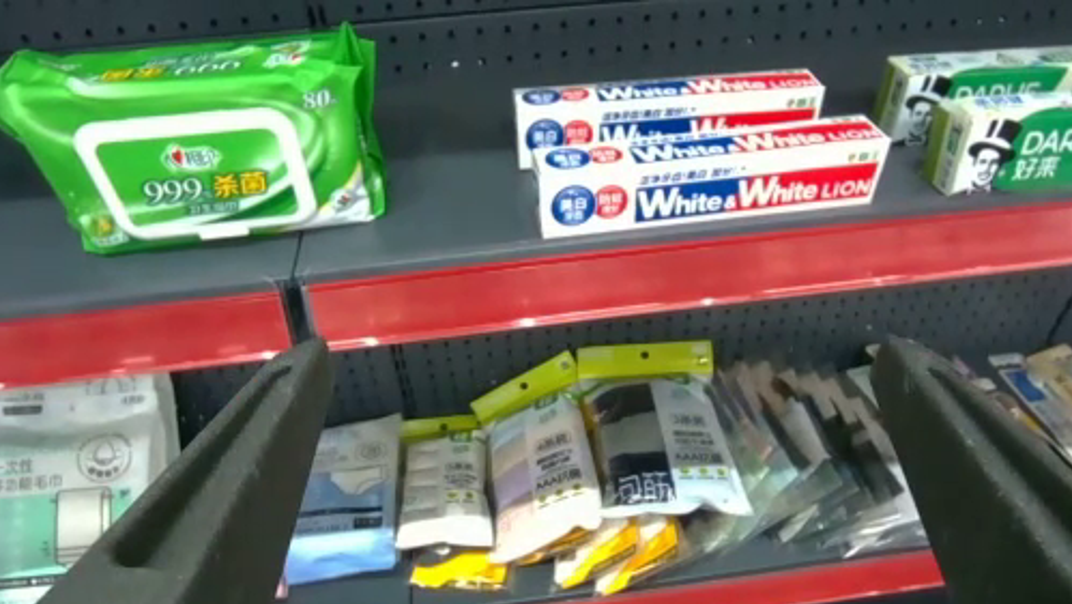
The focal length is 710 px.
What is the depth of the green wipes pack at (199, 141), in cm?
38.3
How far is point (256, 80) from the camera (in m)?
0.380
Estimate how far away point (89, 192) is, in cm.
40.8
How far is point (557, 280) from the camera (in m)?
0.419
